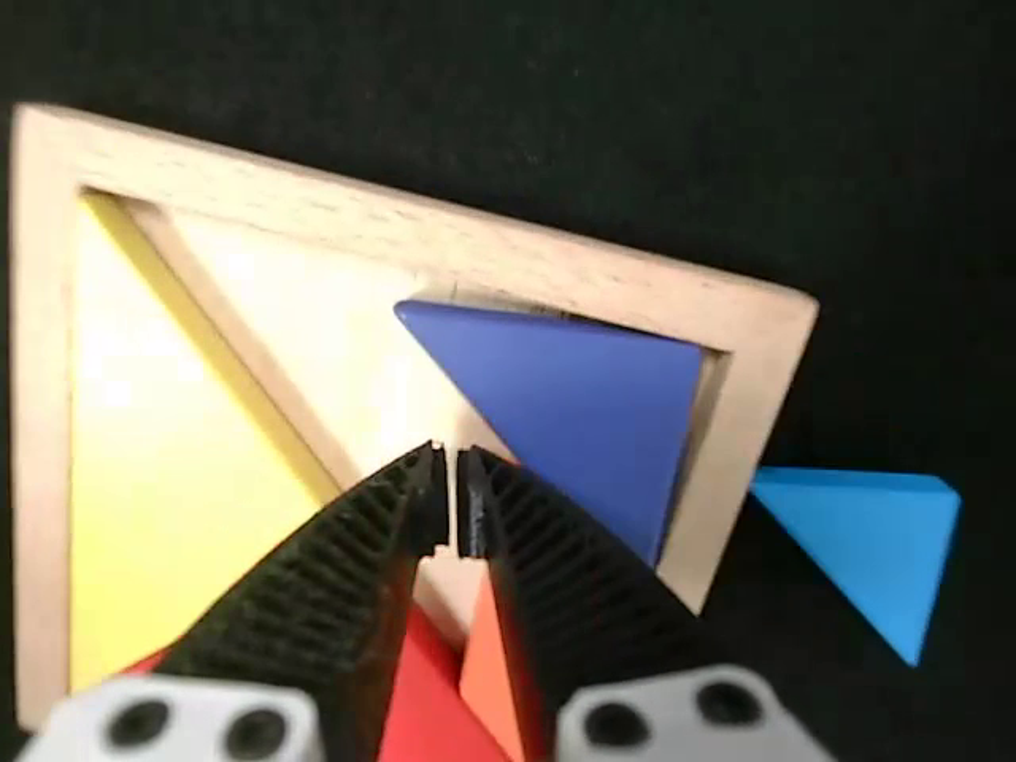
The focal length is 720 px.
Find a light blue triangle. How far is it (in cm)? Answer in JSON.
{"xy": [865, 532], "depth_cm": 12.0}
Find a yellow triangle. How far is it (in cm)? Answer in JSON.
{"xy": [157, 478], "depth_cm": 12.6}
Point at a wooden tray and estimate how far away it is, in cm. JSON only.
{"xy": [478, 238], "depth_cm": 10.8}
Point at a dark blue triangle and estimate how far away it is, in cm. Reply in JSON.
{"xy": [588, 411], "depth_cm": 11.5}
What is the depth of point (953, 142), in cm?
10.6
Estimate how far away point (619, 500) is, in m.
0.12
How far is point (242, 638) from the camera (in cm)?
8.7
